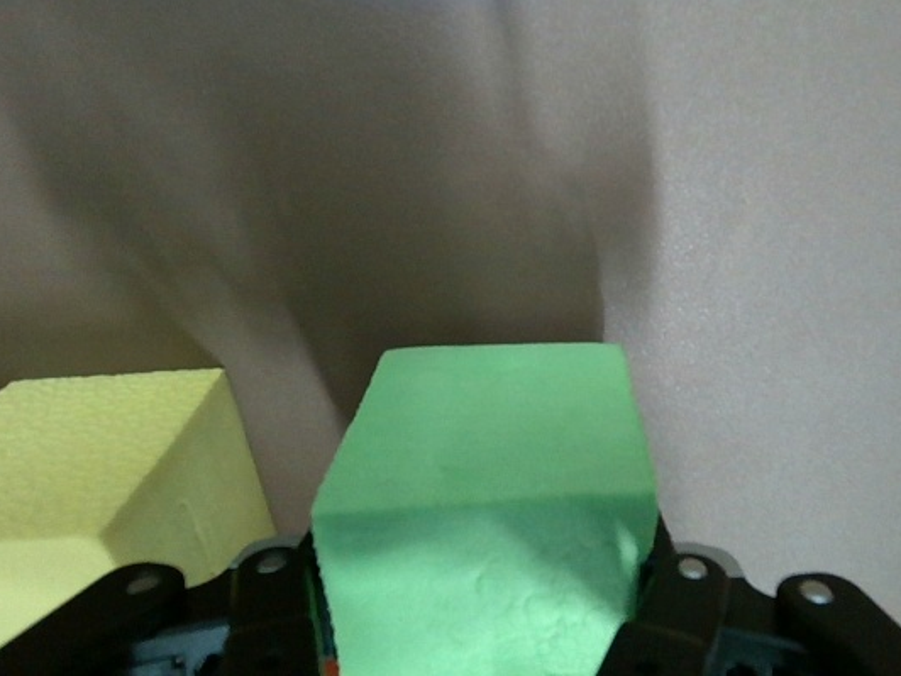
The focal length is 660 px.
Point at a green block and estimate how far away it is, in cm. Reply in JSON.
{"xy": [485, 507], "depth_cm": 11.0}
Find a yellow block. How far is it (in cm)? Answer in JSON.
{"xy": [131, 468], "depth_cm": 14.1}
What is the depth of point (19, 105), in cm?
14.6
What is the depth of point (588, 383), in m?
0.145
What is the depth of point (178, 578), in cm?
10.8
